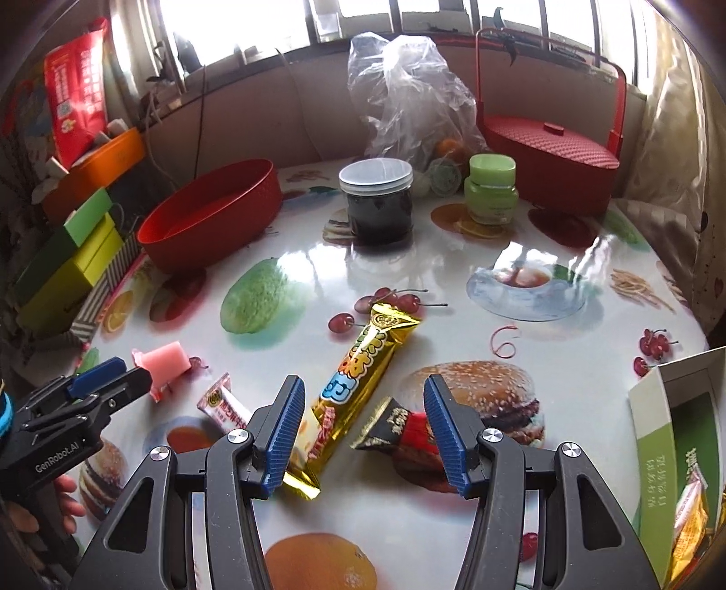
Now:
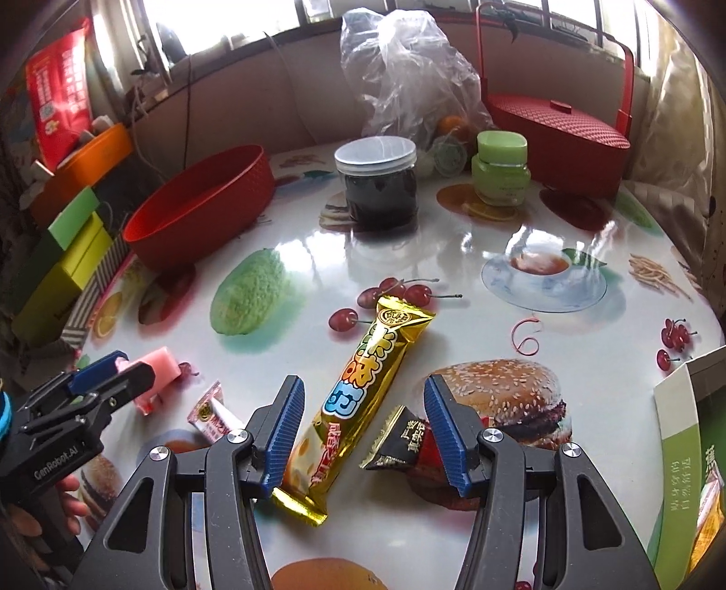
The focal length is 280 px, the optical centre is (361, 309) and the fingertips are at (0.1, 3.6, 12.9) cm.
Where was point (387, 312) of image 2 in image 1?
[380, 317]
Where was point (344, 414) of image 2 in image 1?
[338, 400]
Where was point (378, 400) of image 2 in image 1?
[369, 391]
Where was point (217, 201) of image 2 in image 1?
[228, 211]
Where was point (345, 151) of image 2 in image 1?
[348, 171]
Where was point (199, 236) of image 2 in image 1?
[211, 243]
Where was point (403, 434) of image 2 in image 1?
[388, 419]
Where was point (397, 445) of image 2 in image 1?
[384, 429]
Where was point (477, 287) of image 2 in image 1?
[461, 297]
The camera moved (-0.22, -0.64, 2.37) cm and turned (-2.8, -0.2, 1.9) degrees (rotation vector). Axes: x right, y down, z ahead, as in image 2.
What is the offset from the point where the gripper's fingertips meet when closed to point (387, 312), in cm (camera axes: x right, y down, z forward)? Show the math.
In image 1: (380, 317)
Lens distortion: small
Corrected for the turn = (380, 317) rotated by (2.8, 0.2, -1.9) degrees = (381, 303)
Disparity in y = 303 − 312 = -9 px, too small to triangulate
Depth by eye ≈ 15.9 cm
Right of the camera = (x − centre x) × depth / focal length = (387 − 361) × 15.9 / 280 = 1.5 cm
Down from the camera = (y − centre y) × depth / focal length = (312 − 309) × 15.9 / 280 = 0.2 cm
From the fingertips = (right, down, depth) − fingertips = (1.5, 0.2, 15.9) − (0.1, 3.6, 12.9) = (1.4, -3.4, 3.0) cm
If I closed now, would that point be between the fingertips? no
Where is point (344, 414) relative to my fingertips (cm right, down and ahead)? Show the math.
In image 1: (338, 400)
Lens distortion: small
Corrected for the turn = (338, 400) rotated by (2.8, 0.2, -1.9) degrees = (342, 386)
Disparity in y = 386 − 414 = -28 px
Pixels from centre = 386 − 309 = 77 px
Depth = (focal length × move down − pixels from centre × move ahead) / disparity = (280 × (-0.64) − 77 × 2.37) / (-28) = (-179.2 − 182.49) / (-28) = -361.69 / (-28) = 12.9 cm
Right of the camera ≈ -0.9 cm
Down from the camera ≈ 5.1 cm
From the fingertips = (right, down, depth) − fingertips = (-0.9, 5.1, 12.9) − (0.1, 3.6, 12.9) = (-1.0, 1.5, 0.0) cm
If I closed now, would that point be between the fingertips? maybe
